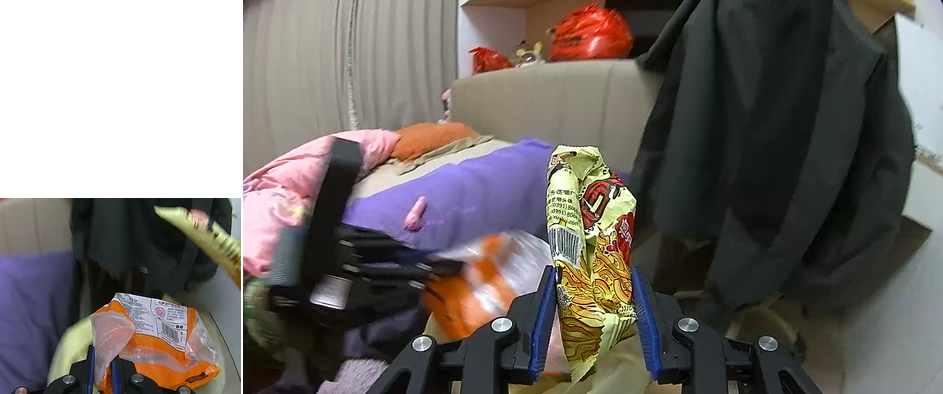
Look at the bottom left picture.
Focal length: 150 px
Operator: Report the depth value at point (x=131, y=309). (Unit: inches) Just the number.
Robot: 6.7
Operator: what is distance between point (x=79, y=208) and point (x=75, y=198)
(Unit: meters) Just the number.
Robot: 0.070
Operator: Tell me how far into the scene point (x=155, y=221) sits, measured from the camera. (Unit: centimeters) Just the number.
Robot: 42.2
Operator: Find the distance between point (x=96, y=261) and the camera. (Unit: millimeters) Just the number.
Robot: 573
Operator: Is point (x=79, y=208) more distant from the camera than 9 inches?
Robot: yes
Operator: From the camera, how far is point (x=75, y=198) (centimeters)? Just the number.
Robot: 50.9
